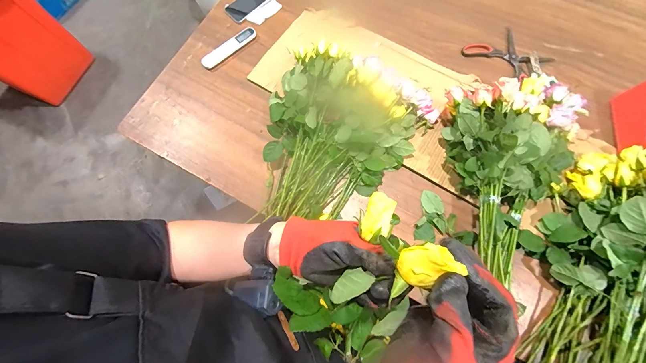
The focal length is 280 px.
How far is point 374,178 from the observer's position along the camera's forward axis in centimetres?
66.4

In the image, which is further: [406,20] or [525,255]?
[406,20]

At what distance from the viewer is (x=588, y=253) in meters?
0.570

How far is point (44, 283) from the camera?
7.67 inches

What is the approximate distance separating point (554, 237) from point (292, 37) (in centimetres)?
82.4

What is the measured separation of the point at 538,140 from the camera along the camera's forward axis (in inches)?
23.72

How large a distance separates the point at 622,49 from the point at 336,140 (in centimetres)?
90.6

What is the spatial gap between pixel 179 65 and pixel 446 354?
34.75 inches

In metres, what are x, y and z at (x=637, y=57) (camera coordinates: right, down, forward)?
(0.903, -0.356, 0.798)

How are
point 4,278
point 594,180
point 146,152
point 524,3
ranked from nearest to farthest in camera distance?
point 4,278, point 594,180, point 524,3, point 146,152

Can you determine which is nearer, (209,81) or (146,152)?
(209,81)

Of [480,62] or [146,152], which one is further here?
[146,152]

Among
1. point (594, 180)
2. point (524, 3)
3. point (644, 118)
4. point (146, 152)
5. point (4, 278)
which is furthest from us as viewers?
point (146, 152)

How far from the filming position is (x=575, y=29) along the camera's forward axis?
2.698 ft

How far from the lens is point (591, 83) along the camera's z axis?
76.0cm

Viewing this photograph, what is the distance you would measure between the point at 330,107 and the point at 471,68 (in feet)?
1.459

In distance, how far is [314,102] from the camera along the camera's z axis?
0.661m

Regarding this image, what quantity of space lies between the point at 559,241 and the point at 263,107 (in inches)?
29.71

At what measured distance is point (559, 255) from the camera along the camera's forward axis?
1.906 feet

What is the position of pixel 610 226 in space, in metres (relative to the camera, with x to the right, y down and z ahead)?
(0.572, 0.090, 0.553)

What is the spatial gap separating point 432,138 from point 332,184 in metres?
0.287

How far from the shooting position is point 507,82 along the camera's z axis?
57.2cm

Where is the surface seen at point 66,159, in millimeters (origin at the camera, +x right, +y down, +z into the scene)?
(-1472, -128, 1596)
